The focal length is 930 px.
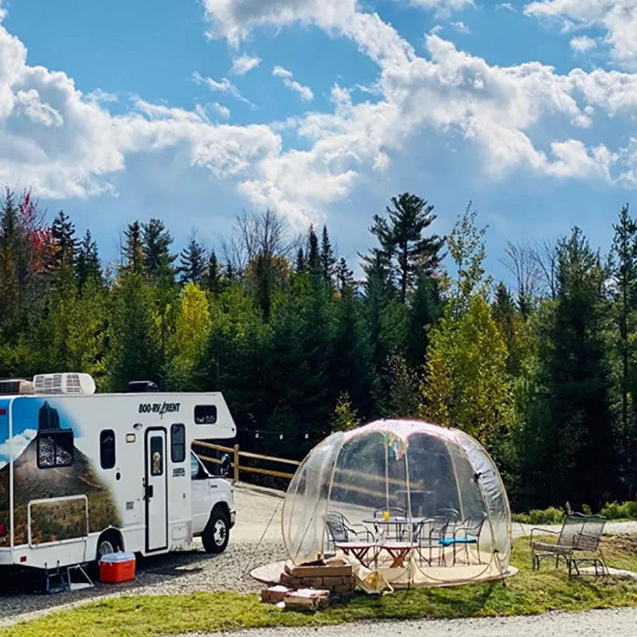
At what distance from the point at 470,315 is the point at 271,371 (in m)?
9.72

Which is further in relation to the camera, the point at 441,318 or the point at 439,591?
the point at 441,318

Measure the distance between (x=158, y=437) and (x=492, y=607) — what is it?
5.70 metres

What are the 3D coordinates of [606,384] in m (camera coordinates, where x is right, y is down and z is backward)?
(10.43, 2.40, -33.69)

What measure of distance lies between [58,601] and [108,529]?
64.6 inches

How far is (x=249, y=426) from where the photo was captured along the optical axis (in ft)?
129

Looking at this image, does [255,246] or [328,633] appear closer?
[328,633]

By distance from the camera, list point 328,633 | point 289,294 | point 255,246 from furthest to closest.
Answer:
point 255,246 > point 289,294 > point 328,633

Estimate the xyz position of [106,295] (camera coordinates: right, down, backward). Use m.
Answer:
(-11.72, -1.29, -51.44)

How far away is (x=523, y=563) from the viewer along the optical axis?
1441 centimetres

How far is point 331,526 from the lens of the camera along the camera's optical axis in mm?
13523

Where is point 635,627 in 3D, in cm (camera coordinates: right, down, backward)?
(351, 343, -1031)

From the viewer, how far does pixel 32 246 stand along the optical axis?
64.5 m

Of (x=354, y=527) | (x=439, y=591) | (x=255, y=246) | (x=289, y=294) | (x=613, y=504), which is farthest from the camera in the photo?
(x=255, y=246)

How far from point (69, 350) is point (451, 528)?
3304cm

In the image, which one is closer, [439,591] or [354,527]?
[439,591]

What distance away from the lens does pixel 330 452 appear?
45.0 feet

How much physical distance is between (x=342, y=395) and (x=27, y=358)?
1675cm

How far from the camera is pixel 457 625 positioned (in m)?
10.5

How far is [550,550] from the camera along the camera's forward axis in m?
13.7

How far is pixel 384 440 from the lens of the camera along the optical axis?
577 inches

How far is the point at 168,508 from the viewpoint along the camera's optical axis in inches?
565

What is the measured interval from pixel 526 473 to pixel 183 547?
1945 centimetres
